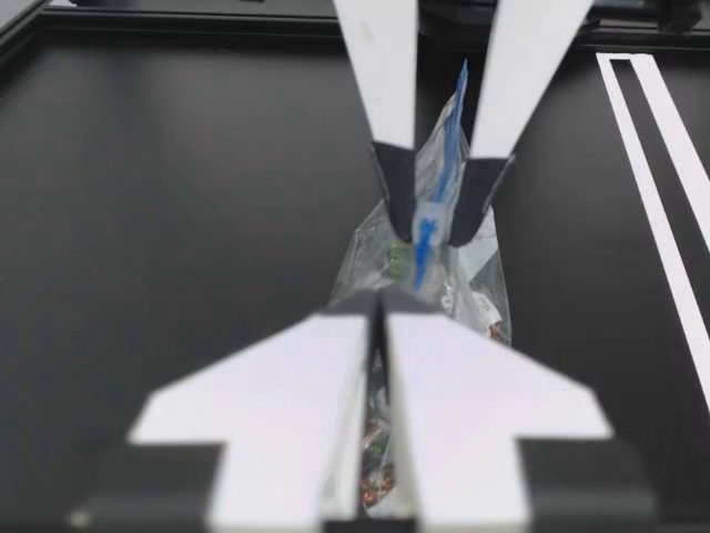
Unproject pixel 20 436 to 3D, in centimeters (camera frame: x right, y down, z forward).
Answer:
(-15.7, 7.7, 31.1)

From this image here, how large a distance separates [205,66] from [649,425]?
16.58 inches

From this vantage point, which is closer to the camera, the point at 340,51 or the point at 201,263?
the point at 201,263

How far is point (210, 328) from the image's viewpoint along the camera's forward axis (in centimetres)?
35.5

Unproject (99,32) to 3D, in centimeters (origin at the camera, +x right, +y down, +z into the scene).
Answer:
(-23.4, -19.4, 59.5)

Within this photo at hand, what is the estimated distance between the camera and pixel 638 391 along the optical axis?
0.319m

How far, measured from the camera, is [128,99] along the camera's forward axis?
0.522 meters

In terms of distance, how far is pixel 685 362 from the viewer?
330mm

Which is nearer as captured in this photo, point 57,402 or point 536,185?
point 57,402

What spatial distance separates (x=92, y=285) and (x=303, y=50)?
11.06 inches

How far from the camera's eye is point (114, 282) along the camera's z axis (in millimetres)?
382

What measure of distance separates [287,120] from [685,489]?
1.120 ft

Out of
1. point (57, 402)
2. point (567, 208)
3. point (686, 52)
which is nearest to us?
point (57, 402)

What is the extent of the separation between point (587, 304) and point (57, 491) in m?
0.259

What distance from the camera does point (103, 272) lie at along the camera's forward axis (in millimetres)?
387

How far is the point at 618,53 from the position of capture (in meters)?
0.556

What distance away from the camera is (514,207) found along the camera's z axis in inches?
16.58
